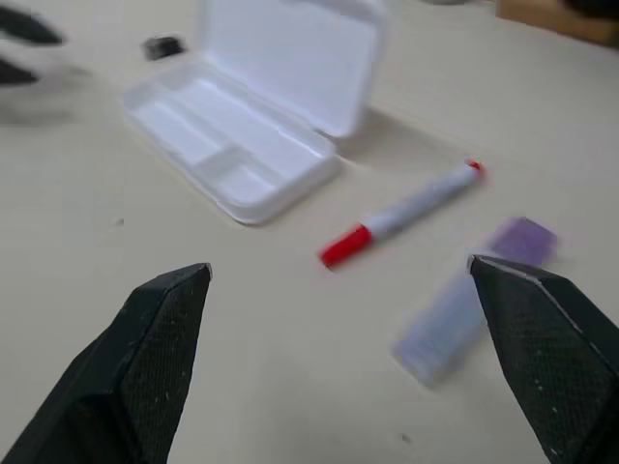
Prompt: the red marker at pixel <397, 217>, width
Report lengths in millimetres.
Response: My estimate is 15 millimetres.

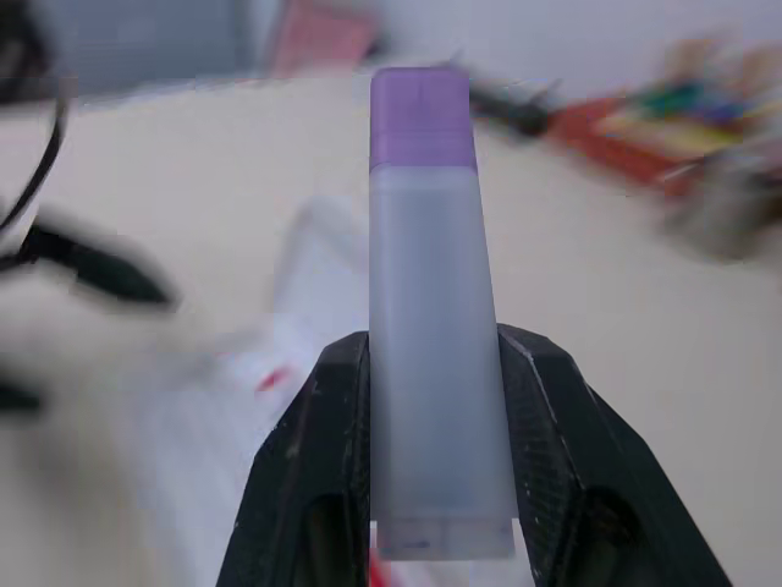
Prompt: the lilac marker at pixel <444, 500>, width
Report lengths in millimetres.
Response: My estimate is 23 millimetres.

